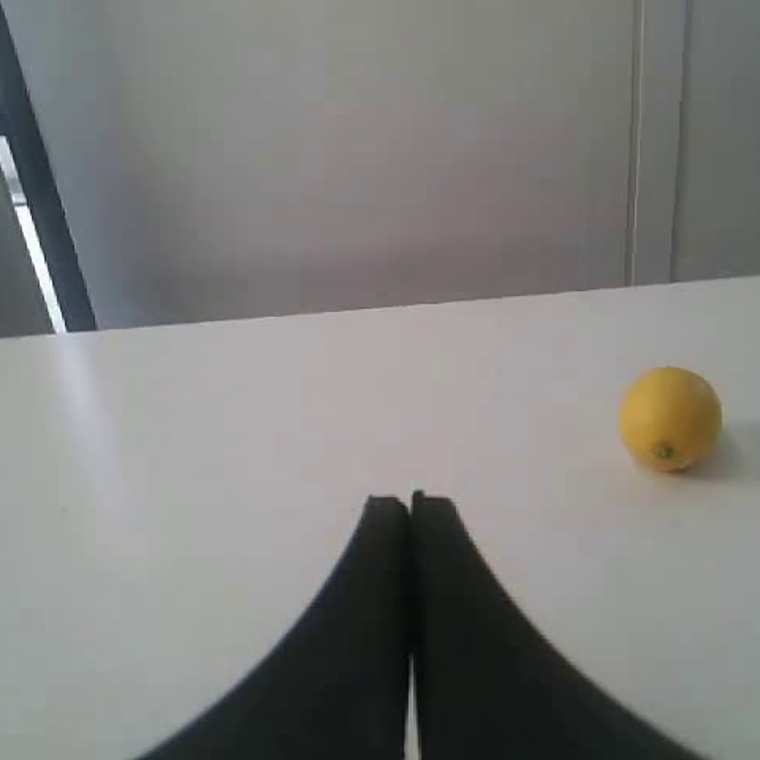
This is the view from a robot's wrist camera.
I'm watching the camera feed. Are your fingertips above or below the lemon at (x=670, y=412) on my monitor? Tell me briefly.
The fingertips appear below the lemon at (x=670, y=412) in the photo.

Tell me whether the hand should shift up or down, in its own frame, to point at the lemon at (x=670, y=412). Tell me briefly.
Go down.

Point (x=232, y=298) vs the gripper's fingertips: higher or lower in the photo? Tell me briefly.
Point (x=232, y=298) is higher in the photo.

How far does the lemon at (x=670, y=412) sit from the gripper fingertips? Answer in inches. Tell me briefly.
The lemon at (x=670, y=412) lies roughly 13.9 in from the fingertips.

